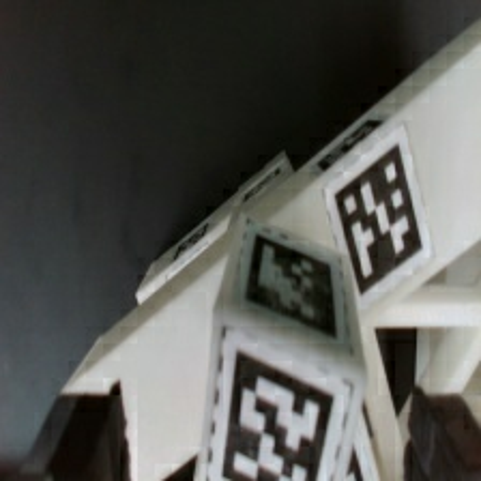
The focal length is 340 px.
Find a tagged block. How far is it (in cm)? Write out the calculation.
Pixel: (286, 387)
Endpoints: (213, 347), (360, 364)
Size in the image = sqrt((360 - 213)^2 + (364 - 347)^2) = 148 px
Actual size: about 2.9 cm
Distance = focal length * actual size / size in the image = 340 * 2.9 / 148 = 6.7 cm
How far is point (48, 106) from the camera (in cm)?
20.5
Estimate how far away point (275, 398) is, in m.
0.069
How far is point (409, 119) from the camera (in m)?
0.099
